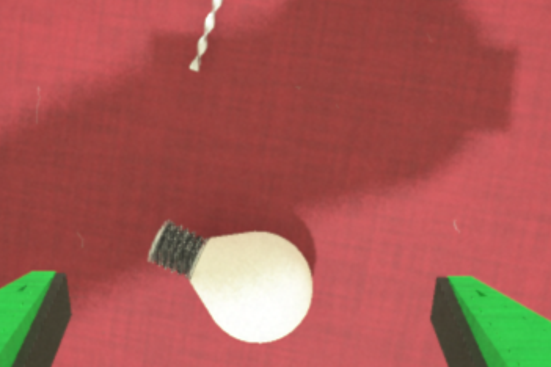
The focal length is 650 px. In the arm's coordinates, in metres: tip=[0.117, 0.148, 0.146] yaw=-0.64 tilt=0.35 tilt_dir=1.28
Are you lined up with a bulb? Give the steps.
Bulb: pixel (240, 278)
Spot straight below the gripper: (291, 192)
Gap right in the picture ≈ -0.014 m
Gap up in the picture ≈ -0.023 m
Picture right, in the arm's axes = (cos(yaw), sin(yaw)) = (cos(-0.64), sin(-0.64)) = (0.802, -0.597)
Picture up, in the arm's axes = (-sin(yaw), cos(yaw)) = (0.597, 0.802)
Move = gap right × picture right + gap up × picture up = -0.014 × (0.802, -0.597) + (-0.023) × (0.597, 0.802) = (-0.025, -0.010) m
Goal = tip + move = (0.117, 0.148) + (-0.025, -0.010) = (0.092, 0.138) m
Length of the move = √((-0.025)² + (-0.010)²) = 0.027 m
Lined up (within 0.02 m)? 0.027 ≥ 0.02, so no
